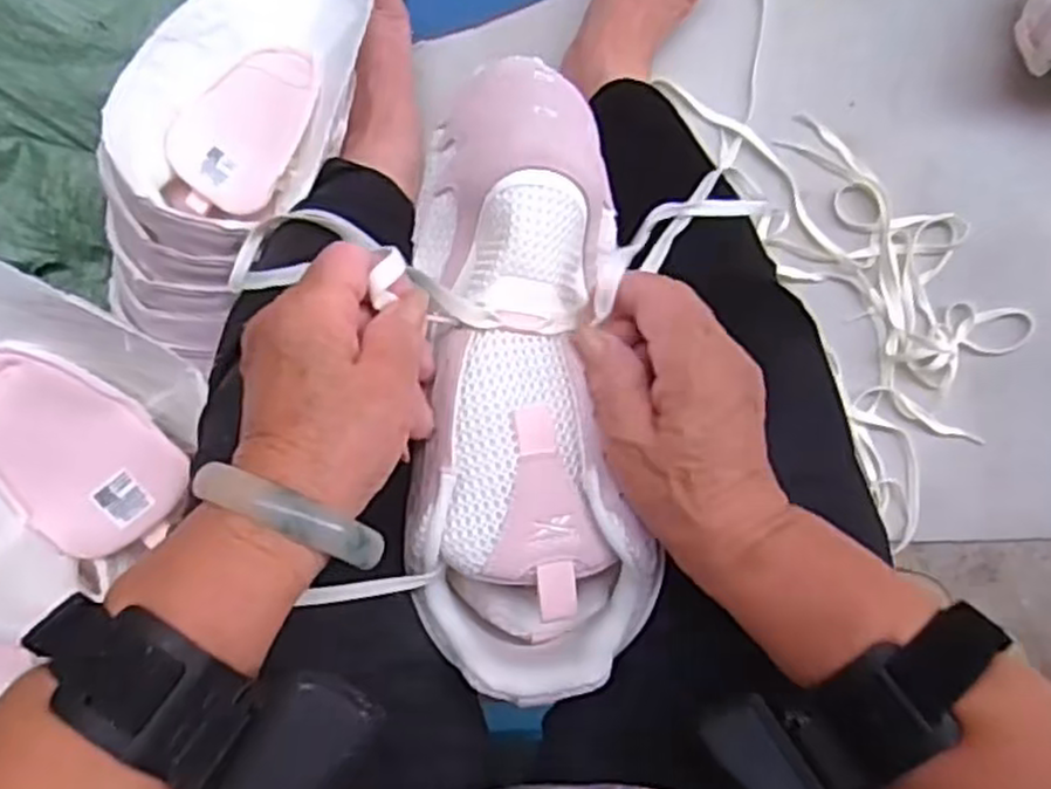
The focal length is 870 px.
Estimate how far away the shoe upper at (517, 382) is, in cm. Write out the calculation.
Edges: (476, 72), (557, 700)
Physical size ≈ 27.0 cm
Size in pixels = √((557 - 476)² + (700 - 72)²) = 633 px
Distance = focal length × physical size / size in pixels = 870 × 27.0 / 633 = 37.1 cm
